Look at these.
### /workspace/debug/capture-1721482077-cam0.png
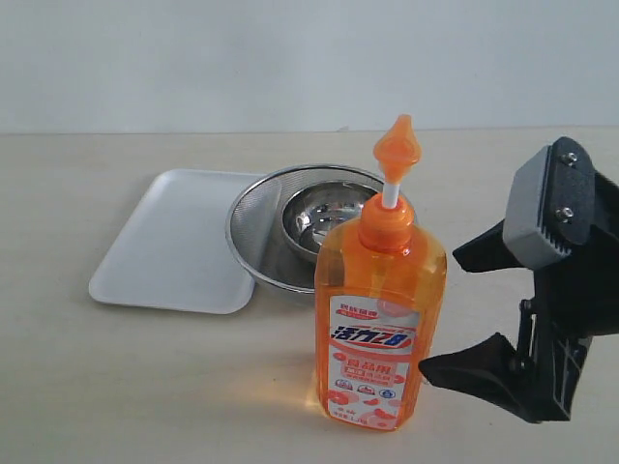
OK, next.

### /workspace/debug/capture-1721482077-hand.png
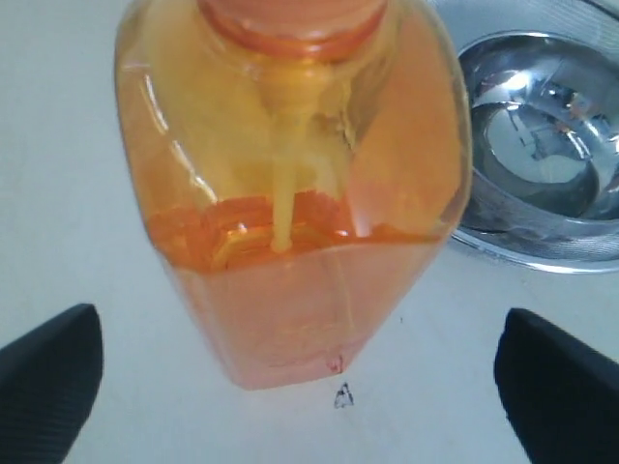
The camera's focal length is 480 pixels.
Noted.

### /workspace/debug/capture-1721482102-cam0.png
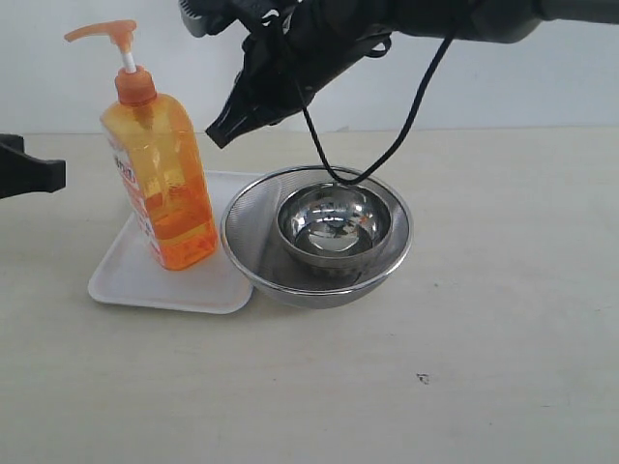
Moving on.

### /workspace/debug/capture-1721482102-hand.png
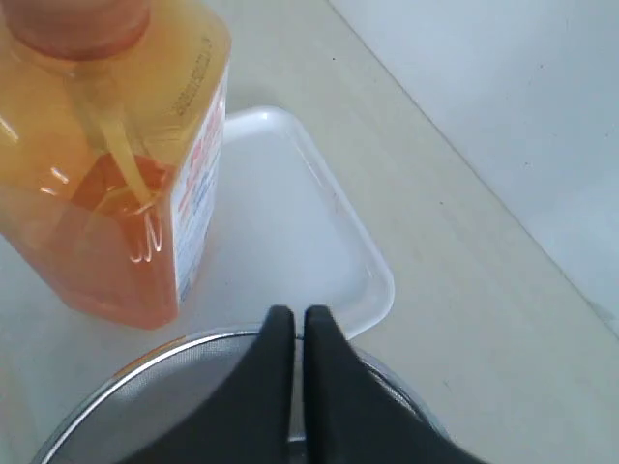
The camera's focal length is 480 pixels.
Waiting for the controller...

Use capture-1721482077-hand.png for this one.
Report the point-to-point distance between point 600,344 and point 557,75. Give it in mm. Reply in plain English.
In the real scene, point 600,344 and point 557,75 are separated by 168 millimeters, point to point.

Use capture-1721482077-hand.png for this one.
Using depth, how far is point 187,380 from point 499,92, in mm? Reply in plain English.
The real-world distance between point 187,380 and point 499,92 is approximately 257 millimeters.

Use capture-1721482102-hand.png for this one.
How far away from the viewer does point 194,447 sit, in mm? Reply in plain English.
The depth of point 194,447 is 64 millimeters.

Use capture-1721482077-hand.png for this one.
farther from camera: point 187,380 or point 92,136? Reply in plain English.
Comparing point 187,380 with point 92,136, the object at greater depth is point 92,136.

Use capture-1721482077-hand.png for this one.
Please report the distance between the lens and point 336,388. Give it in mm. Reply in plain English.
Point 336,388 sits 261 millimeters from the camera.

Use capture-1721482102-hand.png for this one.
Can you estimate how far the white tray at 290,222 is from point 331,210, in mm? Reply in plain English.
Between point 331,210 and the white tray at 290,222, the distance is 36 millimeters.

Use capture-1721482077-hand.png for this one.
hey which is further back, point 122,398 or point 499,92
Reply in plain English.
Between point 122,398 and point 499,92, the object deeper in the scene is point 499,92.

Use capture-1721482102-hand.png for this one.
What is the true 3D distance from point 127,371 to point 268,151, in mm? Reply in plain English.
Measured point to point, point 127,371 and point 268,151 are 214 millimeters apart.

